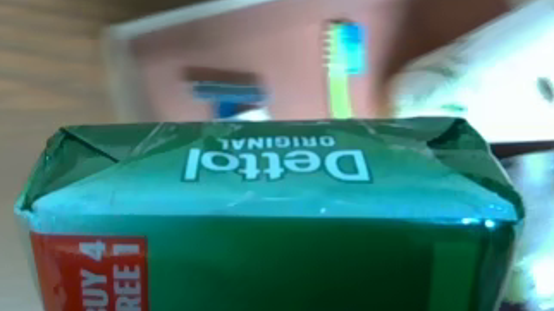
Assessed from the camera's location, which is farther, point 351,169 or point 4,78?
point 4,78

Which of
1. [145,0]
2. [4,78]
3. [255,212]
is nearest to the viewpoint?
[255,212]

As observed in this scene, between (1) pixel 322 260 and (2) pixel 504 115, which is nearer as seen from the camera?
(1) pixel 322 260

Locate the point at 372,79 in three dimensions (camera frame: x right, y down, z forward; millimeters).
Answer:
(57, -46, 336)

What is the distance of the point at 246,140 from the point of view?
2.72 inches

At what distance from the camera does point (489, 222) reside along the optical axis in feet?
0.19

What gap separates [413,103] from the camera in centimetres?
29.0

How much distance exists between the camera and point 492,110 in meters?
0.25

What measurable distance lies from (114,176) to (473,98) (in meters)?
0.22

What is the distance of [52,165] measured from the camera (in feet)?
0.21

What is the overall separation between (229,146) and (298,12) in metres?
0.24

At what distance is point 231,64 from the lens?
1.020 ft

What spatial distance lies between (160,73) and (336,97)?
10.2cm

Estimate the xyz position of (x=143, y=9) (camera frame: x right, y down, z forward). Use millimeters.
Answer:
(-73, -80, 299)

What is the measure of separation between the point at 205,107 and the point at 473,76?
138 millimetres

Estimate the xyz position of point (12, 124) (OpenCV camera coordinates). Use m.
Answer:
(-0.134, -0.016, 0.276)

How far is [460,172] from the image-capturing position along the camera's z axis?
0.06m

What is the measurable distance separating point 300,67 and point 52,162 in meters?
0.27

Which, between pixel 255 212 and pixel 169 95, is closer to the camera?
pixel 255 212

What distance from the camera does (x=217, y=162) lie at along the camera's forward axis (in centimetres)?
6.3

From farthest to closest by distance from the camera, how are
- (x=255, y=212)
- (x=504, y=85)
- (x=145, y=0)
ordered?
(x=145, y=0), (x=504, y=85), (x=255, y=212)

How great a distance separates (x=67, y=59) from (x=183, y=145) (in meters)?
0.24

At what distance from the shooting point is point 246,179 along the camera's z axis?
0.196 ft
